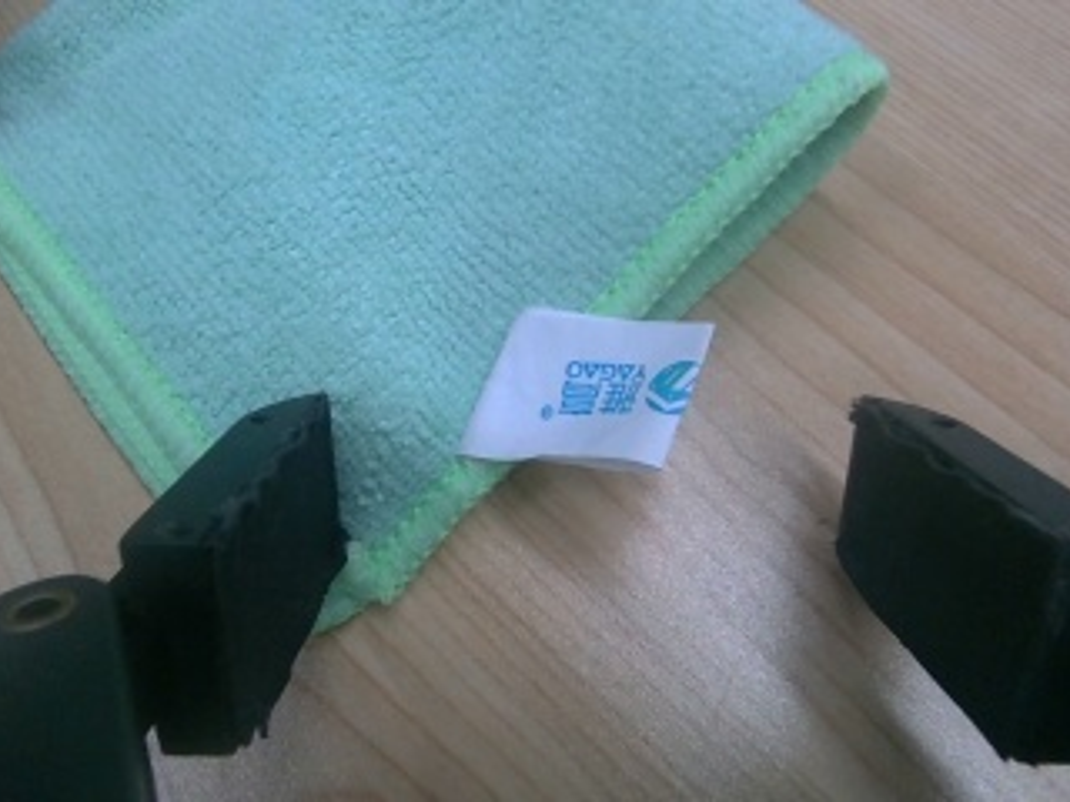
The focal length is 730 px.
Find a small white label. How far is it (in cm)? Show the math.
Pixel: (583, 399)
Edges: (489, 381), (685, 401)
Apparent size = √((685 - 489)² + (401 - 381)²) = 197 px
Real size ≈ 2.4 cm
Distance from the camera = focal length · real size / apparent size = 730 · 2.4 / 197 = 8.9 cm
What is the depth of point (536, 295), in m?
0.096
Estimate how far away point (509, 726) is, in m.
0.096
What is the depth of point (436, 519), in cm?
9.2
